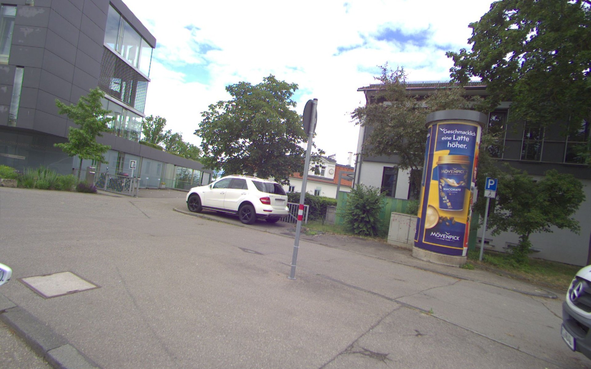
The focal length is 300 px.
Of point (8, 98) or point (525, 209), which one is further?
point (8, 98)

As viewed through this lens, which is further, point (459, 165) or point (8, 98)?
point (8, 98)

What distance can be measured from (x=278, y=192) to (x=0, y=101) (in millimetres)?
16550

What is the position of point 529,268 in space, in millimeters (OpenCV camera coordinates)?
(8161, 2551, 10641)

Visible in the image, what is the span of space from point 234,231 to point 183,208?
6.62 metres

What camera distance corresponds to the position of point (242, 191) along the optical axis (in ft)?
39.0

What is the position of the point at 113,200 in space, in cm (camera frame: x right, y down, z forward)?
(-868, 34, 1438)

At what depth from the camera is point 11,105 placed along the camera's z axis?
53.9 ft

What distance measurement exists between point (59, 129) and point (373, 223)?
1870cm

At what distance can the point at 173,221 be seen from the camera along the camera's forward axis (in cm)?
994

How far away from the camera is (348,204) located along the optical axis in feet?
49.8

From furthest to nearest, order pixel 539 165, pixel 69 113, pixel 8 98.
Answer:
1. pixel 8 98
2. pixel 69 113
3. pixel 539 165

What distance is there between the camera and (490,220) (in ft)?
38.7

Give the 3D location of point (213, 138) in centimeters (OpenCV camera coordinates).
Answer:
(-427, -267, 1550)

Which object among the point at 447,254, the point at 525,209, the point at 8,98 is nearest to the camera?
the point at 447,254

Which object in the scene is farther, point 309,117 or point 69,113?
point 69,113

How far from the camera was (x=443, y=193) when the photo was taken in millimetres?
8469

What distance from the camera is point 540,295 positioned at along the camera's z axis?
620 centimetres

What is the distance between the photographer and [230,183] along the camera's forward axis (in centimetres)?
1223

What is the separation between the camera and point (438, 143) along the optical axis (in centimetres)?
867

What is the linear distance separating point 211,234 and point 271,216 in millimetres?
3364

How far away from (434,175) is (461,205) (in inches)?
41.6

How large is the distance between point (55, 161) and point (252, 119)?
14.1 m
